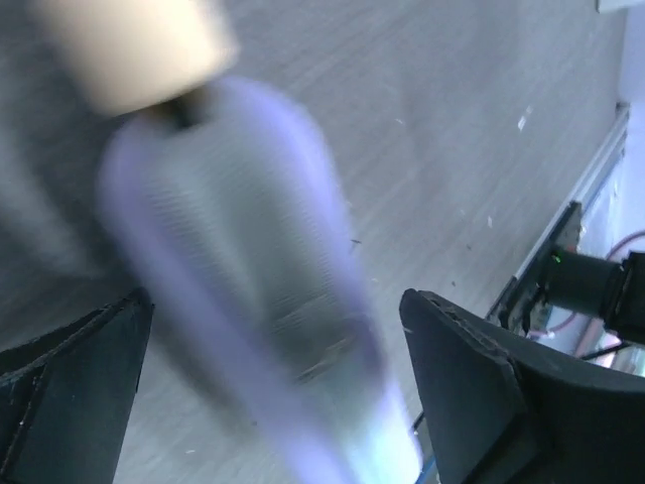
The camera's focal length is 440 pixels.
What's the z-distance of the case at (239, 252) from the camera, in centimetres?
The case at (239, 252) sits about 12 cm away.
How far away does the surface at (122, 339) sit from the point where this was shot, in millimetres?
Roughly 116 mm.
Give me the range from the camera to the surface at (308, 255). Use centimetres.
Looks like 13 cm.
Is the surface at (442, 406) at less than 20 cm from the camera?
Yes.
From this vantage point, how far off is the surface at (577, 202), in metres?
I'd estimate 0.53 m.
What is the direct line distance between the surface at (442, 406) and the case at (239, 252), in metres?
Around 0.07 m.
